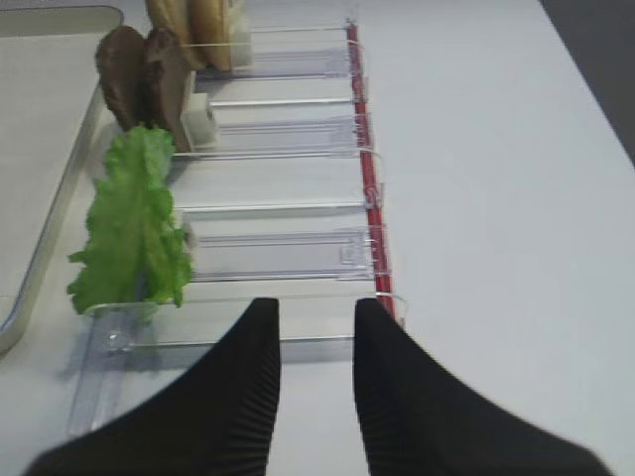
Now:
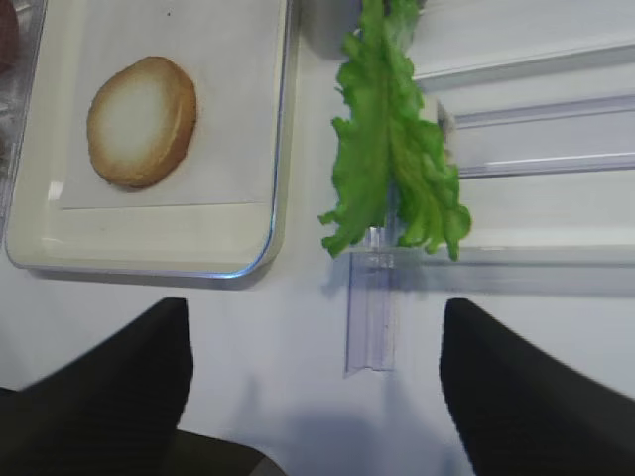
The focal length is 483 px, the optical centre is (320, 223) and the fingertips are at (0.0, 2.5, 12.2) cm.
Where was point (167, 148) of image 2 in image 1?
out of view
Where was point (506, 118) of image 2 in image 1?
[236, 241]
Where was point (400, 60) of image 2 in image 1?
[153, 167]
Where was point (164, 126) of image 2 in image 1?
out of view
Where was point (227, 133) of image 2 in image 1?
out of view
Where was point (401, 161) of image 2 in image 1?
[148, 245]
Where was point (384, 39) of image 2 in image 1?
[144, 149]
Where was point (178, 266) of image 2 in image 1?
out of view
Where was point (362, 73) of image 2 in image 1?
[123, 159]
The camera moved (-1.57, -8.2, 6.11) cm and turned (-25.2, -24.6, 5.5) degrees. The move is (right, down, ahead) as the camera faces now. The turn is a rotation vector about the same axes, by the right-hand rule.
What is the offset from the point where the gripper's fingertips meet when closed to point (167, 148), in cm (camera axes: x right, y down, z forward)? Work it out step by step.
In image 1: out of view, so can't triangulate
Estimated depth: about 32.8 cm
Right of the camera = (x - centre x) * depth / focal length = (167 - 320) * 32.8 / 483 = -10.4 cm
Down from the camera = (y - centre y) * depth / focal length = (148 - 223) * 32.8 / 483 = -5.1 cm
From the fingertips = (right, down, depth) - fingertips = (-10.4, -5.1, 32.8) - (0.0, 2.5, 12.2) = (-10.4, -7.6, 20.6) cm
Would closing now pinch that exact spot? no
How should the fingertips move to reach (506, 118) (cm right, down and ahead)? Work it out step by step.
In image 1: (236, 241)
Lens distortion: small
With the camera's turn undone = (236, 241) rotated by (25.2, 24.6, -5.5) degrees = (443, 10)
Disparity in y = 10 - 118 = -108 px
Pixels from centre = 10 - 223 = -213 px
Depth = (focal length * move down - pixels from centre * move ahead) / disparity = (483 * (-8.2) - (-213) * 6.11) / (-108) = (-3960.6 - (-1301.43)) / (-108) = -2659.17 / (-108) = 24.6 cm
Right of the camera = (x - centre x) * depth / focal length = (506 - 320) * 24.6 / 483 = 9.5 cm
Down from the camera = (y - centre y) * depth / focal length = (118 - 223) * 24.6 / 483 = -5.3 cm
From the fingertips = (right, down, depth) - fingertips = (9.5, -5.3, 24.6) - (0.0, 2.5, 12.2) = (9.5, -7.8, 12.4) cm
Would closing now pinch that exact spot? no
